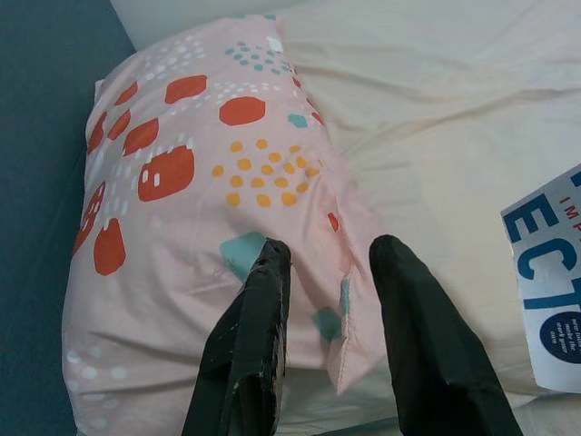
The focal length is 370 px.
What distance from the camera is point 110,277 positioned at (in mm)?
338

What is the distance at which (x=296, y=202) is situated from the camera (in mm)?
330

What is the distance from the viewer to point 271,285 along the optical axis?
0.266 ft

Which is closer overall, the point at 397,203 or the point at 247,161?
the point at 247,161

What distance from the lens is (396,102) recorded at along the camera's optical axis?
598mm

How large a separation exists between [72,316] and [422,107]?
0.543 metres

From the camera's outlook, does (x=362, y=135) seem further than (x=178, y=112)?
Yes

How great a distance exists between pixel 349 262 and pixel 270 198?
89mm

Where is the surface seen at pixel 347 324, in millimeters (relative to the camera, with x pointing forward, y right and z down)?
(290, 44, 82)

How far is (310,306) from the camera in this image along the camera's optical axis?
309 millimetres

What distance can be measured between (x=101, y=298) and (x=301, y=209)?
19.8 cm

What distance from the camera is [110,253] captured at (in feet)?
1.131

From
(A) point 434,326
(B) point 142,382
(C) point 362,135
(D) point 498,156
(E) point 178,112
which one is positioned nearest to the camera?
(A) point 434,326

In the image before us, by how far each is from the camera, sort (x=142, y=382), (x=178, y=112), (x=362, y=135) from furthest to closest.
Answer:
(x=362, y=135)
(x=178, y=112)
(x=142, y=382)

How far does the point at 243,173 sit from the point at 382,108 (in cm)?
33.9

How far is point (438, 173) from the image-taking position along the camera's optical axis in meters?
0.500

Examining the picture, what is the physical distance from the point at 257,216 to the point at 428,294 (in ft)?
0.827

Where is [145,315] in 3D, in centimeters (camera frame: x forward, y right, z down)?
(32.3, -12.7, 8.3)

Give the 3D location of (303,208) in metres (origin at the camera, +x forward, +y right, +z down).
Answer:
(0.327, 0.011, -0.010)

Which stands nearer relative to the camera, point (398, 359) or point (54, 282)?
point (398, 359)

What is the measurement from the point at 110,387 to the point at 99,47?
652 millimetres

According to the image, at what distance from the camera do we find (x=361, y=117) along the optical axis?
590 mm

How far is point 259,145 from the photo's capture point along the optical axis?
0.380 meters
